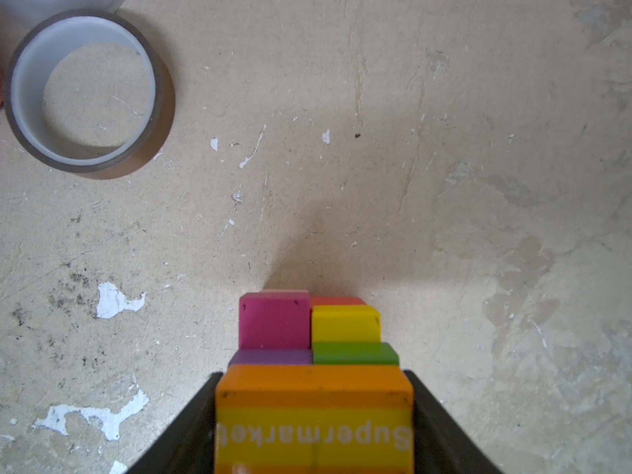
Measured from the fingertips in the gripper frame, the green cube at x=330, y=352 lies 0.3 inches to the right, 0.4 inches up and 0.2 inches forward.
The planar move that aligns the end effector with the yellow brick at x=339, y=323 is 0.5 inches to the right and 0.4 inches up.
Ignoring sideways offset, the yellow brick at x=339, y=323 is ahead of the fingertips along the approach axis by 0.7 inches.
